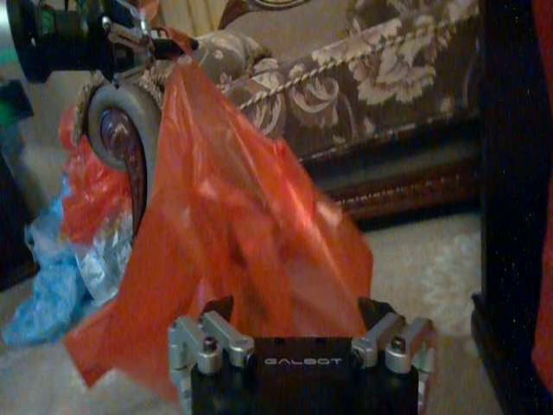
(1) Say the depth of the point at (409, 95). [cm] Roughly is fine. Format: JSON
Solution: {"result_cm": 70}
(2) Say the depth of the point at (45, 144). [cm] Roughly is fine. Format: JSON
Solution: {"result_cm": 202}
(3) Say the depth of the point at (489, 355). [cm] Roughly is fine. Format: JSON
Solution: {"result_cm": 49}
